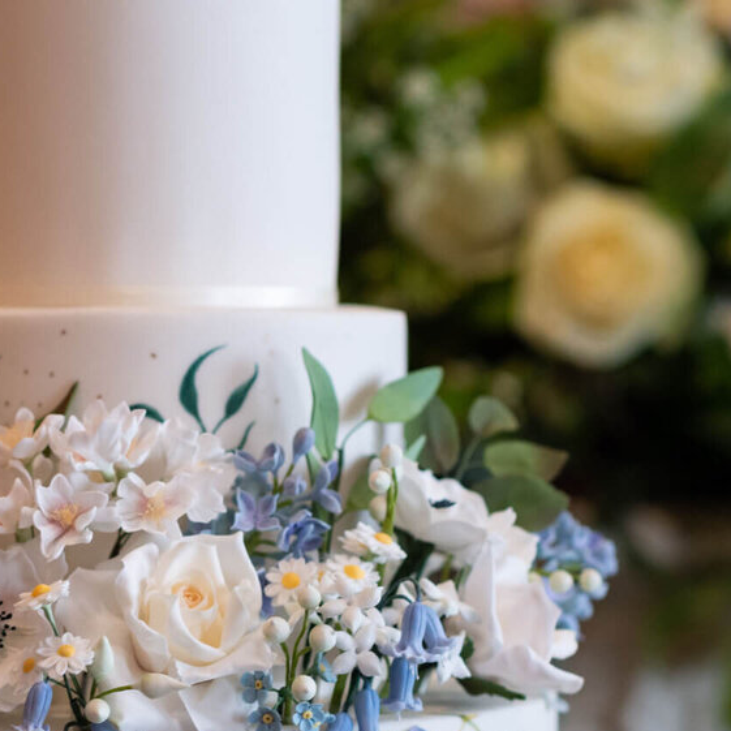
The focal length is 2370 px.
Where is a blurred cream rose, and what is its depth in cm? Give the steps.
Pixel: (605, 275)
Opposite edges: (520, 329), (680, 226)
Span in pixels = sqrt((680 - 520)^2 + (329 - 226)^2) = 190 px
Actual span ≈ 8.3 cm
Depth = focal length * actual span / span in pixels = 2370 * 8.3 / 190 = 103.5 cm
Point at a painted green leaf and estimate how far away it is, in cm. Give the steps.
Pixel: (323, 407)
Opposite edges: (308, 347), (331, 456)
Span in pixels = sqrt((331 - 308)^2 + (456 - 347)^2) = 111 px
Actual span ≈ 3.3 cm
Depth = focal length * actual span / span in pixels = 2370 * 3.3 / 111 = 70.5 cm
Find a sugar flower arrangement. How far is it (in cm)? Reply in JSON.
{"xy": [137, 573], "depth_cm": 65.5}
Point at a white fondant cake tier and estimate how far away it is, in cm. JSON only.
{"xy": [143, 362], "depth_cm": 70.2}
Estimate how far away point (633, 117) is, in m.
1.03
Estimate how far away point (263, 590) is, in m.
0.68
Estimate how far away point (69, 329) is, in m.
0.70
